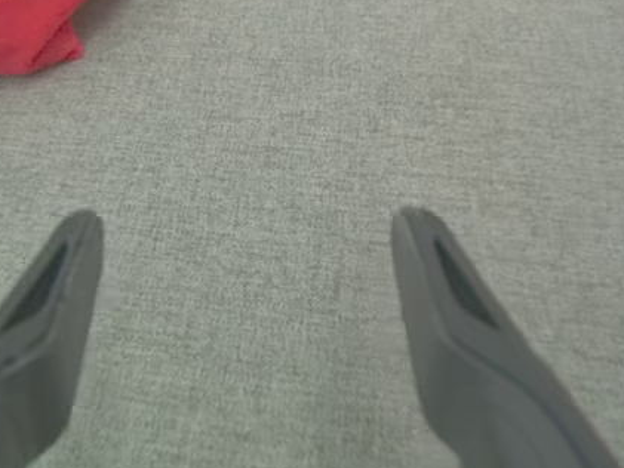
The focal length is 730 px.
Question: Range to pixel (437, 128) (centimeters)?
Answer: 20.7

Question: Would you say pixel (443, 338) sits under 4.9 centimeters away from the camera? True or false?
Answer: False.

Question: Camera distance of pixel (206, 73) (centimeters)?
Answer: 21.8

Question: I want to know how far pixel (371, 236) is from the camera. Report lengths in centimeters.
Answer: 18.2

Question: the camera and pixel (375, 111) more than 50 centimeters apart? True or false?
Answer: False.

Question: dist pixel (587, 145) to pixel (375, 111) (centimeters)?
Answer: 5.9

